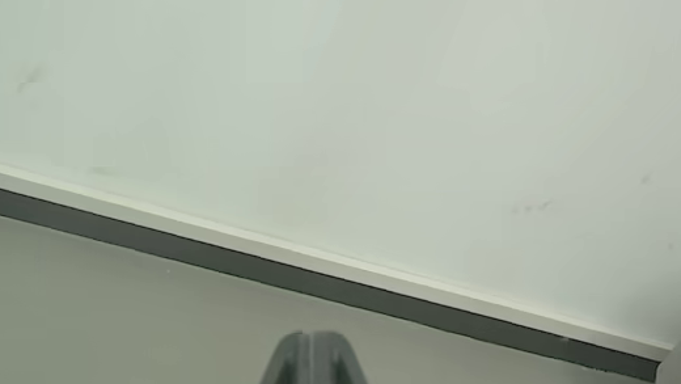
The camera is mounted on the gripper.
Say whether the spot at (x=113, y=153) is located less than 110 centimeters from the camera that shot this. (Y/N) Y
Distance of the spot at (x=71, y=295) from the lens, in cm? ~68.9 centimeters
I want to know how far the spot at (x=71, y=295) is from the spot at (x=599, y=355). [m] ~0.692 meters
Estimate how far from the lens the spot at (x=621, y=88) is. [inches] ~27.3 inches
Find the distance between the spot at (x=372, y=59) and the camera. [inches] ~26.7 inches
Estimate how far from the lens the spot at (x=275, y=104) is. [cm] ~69.9 centimeters
